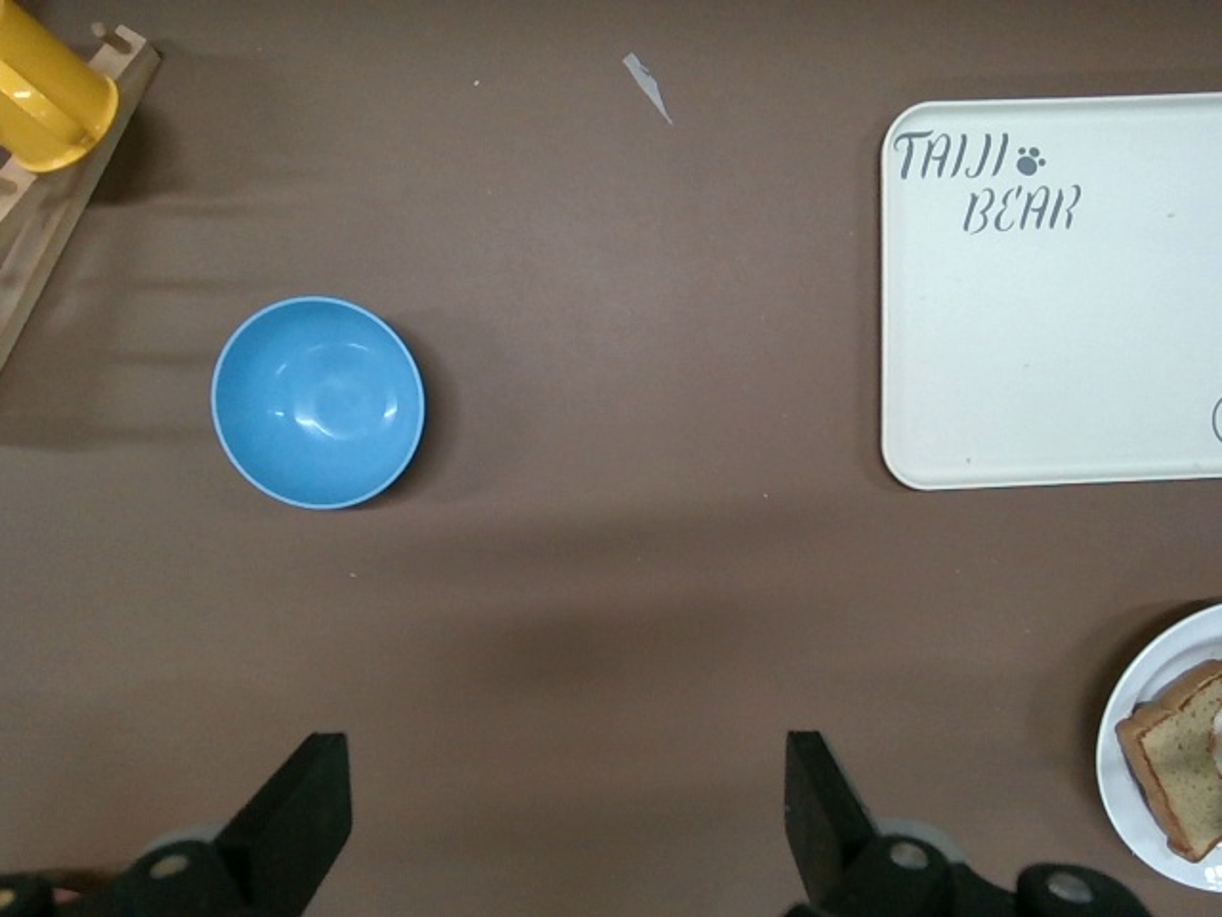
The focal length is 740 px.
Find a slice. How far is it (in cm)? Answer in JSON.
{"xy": [1165, 736], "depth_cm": 52.1}
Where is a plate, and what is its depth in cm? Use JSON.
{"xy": [1194, 640], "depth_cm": 53.0}
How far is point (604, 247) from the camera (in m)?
0.508
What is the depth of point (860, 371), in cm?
52.1
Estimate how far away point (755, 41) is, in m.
0.495
